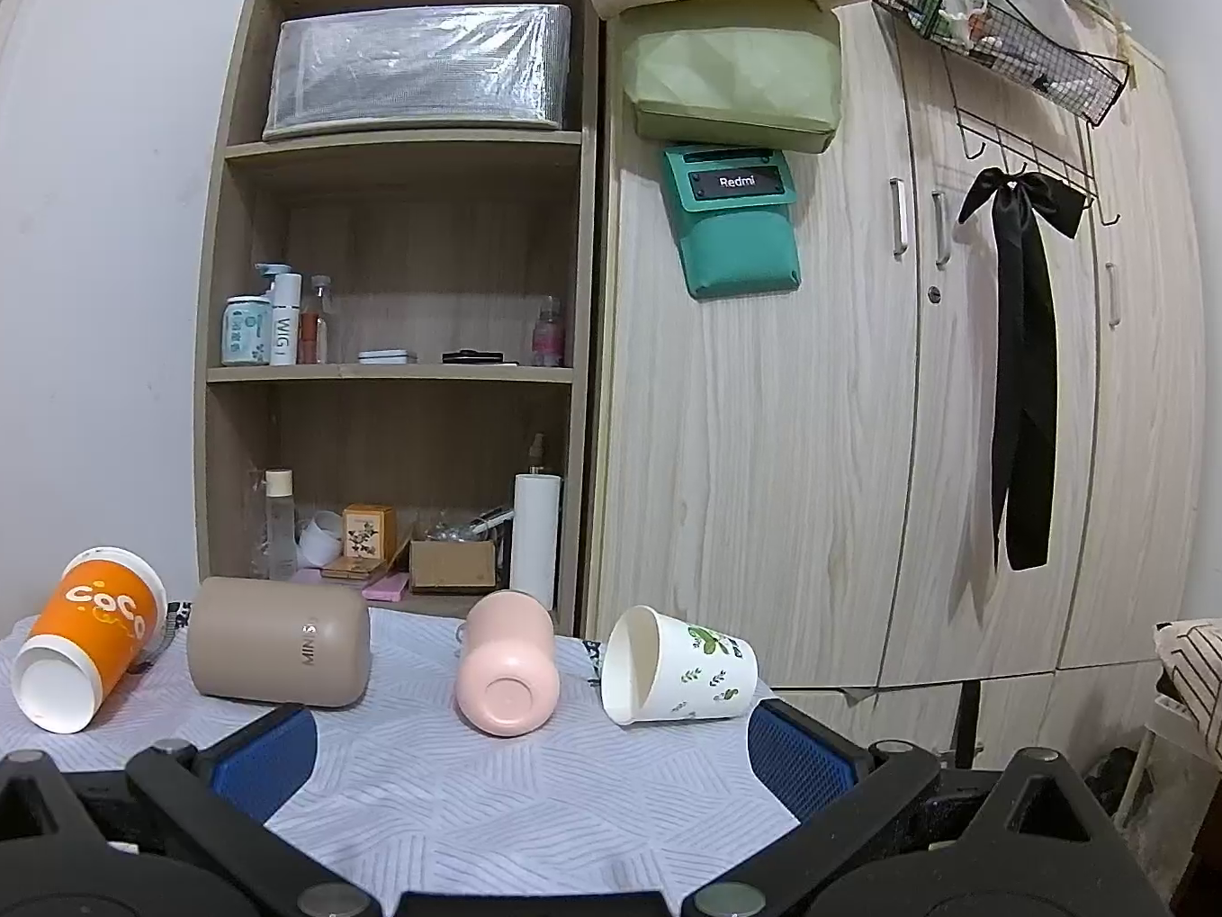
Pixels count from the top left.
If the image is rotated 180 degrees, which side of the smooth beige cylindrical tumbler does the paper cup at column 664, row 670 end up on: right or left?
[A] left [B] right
A
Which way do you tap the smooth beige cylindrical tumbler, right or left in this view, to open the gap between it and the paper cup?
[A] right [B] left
B
